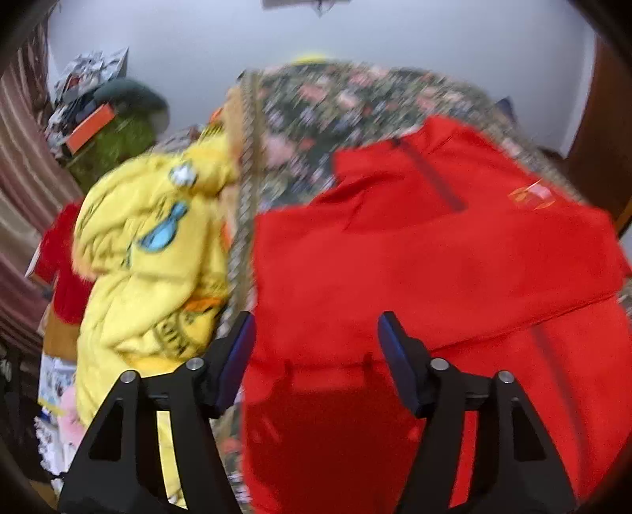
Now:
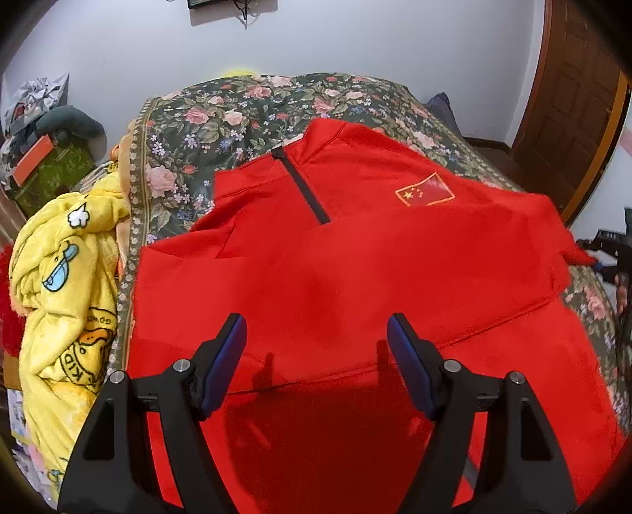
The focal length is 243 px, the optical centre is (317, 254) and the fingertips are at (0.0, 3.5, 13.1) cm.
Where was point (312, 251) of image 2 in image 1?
[455, 234]
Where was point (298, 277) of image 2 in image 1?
[446, 256]
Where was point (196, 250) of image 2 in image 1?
[321, 222]
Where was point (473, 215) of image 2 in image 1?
[567, 221]
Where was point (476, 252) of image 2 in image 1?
[569, 250]
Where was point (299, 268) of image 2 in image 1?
[446, 248]
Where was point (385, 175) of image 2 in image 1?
[497, 176]
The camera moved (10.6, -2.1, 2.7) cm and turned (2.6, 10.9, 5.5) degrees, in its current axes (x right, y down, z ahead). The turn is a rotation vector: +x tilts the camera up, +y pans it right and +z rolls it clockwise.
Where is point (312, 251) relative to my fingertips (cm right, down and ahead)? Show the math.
Match in image 1: (455, 234)
Lens distortion: too large to triangulate
Estimated depth ≈ 22.8 cm
Right of the camera = (x − centre x) × depth ÷ focal length = (312 − 317) × 22.8 ÷ 243 = -0.5 cm
Down from the camera = (y − centre y) × depth ÷ focal length = (251 − 254) × 22.8 ÷ 243 = -0.3 cm
Offset = (right, down, depth) − fingertips = (-0.5, -0.3, 22.8) − (0.0, 3.5, 13.1) = (-0.5, -3.8, 9.7) cm
Is that point where the fingertips would close? no
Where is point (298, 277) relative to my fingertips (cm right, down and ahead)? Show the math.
Match in image 1: (446, 256)
Lens distortion: too large to triangulate
Estimated depth ≈ 22.0 cm
Right of the camera = (x − centre x) × depth ÷ focal length = (298 − 317) × 22.0 ÷ 243 = -1.7 cm
Down from the camera = (y − centre y) × depth ÷ focal length = (277 − 254) × 22.0 ÷ 243 = 2.1 cm
Offset = (right, down, depth) − fingertips = (-1.7, 2.1, 22.0) − (0.0, 3.5, 13.1) = (-1.7, -1.4, 8.9) cm
Is that point where the fingertips would close? no
